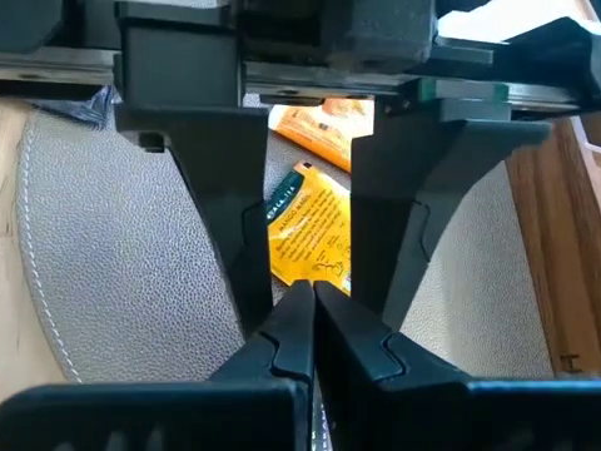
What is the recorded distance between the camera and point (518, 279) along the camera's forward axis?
240 millimetres

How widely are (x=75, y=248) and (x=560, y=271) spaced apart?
24.3 centimetres

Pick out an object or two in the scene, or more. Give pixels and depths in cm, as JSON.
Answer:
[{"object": "round grey mat", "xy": [110, 251], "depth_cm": 16.2}]

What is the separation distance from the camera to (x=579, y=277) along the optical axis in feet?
0.711

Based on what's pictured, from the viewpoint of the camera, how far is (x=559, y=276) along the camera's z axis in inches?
8.96

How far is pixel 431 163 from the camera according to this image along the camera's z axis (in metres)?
0.100

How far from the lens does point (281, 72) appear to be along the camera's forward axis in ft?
0.317

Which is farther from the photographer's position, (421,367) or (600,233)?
(600,233)

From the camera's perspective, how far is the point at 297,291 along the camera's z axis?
9.6cm

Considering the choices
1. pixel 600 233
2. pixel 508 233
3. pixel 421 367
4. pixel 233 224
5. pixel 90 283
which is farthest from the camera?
pixel 508 233

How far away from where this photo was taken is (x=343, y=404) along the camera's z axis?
0.243 ft

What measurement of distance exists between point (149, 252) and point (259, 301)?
0.087 meters

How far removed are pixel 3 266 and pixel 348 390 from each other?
143 millimetres

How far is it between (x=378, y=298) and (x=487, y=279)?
145 millimetres

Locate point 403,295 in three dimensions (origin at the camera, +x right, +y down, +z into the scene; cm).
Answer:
(2.8, 1.9, 11.3)

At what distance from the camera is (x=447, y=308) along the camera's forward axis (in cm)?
21.3

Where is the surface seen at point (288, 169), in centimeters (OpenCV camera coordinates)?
(-0.7, -2.9, 21.2)

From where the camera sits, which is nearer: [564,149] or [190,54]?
[190,54]
